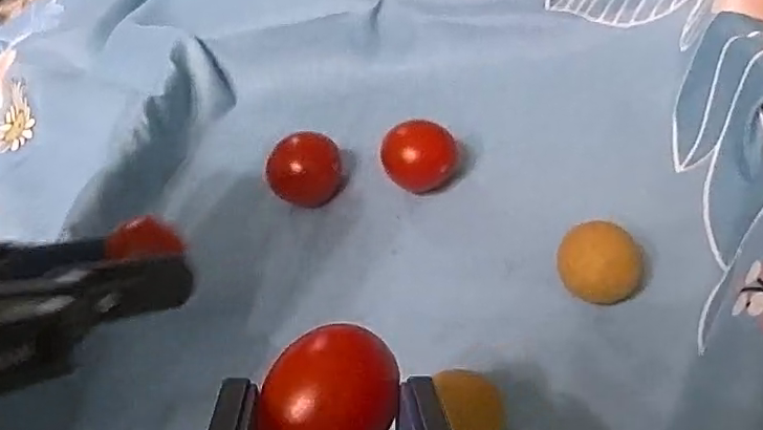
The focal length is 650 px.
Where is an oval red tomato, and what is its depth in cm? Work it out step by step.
Position in the image: (328, 407)
Endpoints: (259, 399), (398, 399)
Size in pixels = 398 − 259 = 139 px
Real size ≈ 2.5 cm
Distance from the camera = focal length × real size ÷ size in pixels = 650 × 2.5 ÷ 139 = 11.7 cm
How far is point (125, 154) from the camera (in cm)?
29.7
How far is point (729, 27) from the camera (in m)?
0.20
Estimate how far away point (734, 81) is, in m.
0.20
